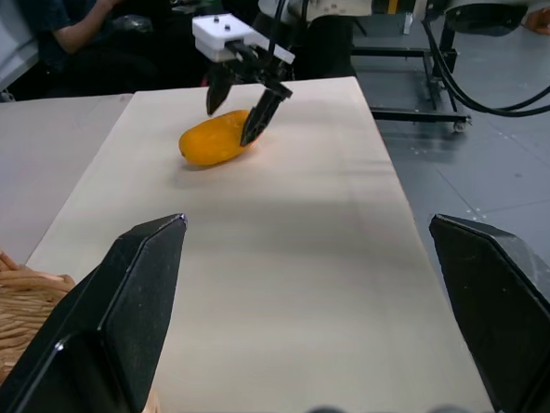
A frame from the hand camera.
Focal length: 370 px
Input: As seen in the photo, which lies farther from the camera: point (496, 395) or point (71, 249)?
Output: point (71, 249)
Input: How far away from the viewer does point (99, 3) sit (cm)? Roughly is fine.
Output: ~135 cm
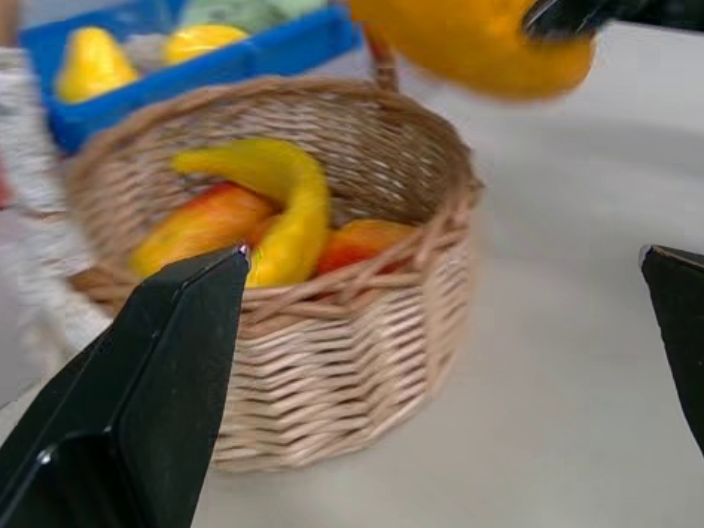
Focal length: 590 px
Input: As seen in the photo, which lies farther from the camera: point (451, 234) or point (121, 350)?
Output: point (451, 234)
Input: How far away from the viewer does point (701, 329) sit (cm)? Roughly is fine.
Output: ~8 cm
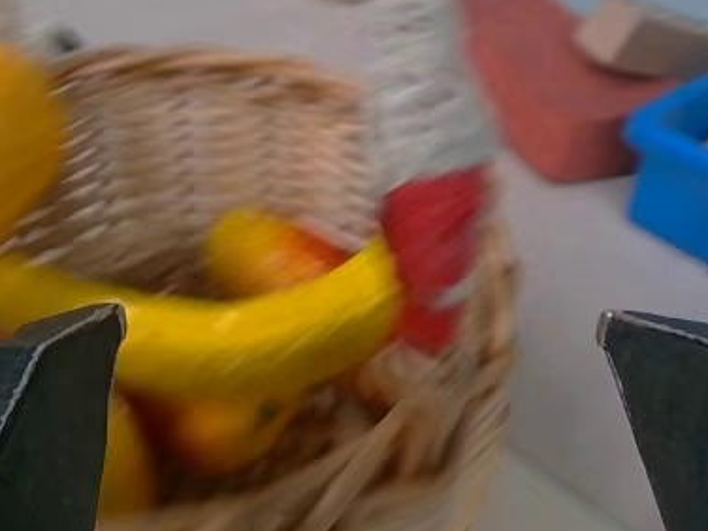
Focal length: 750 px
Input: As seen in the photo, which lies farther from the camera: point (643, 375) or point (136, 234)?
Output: point (136, 234)
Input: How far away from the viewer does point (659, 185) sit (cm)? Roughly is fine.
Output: ~37 cm
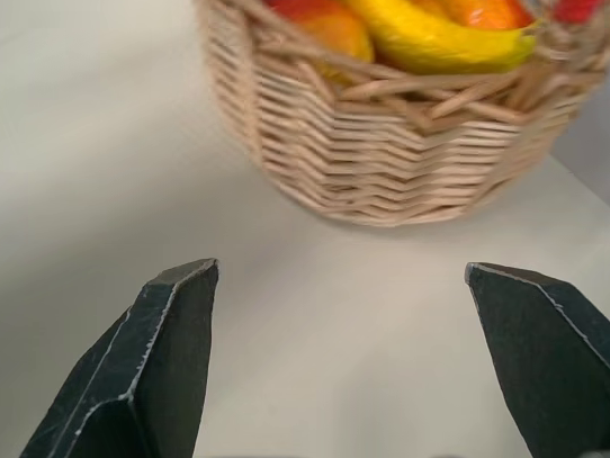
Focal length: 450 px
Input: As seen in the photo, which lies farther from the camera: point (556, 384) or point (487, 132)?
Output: point (487, 132)
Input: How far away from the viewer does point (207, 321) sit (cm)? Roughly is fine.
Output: ~9 cm
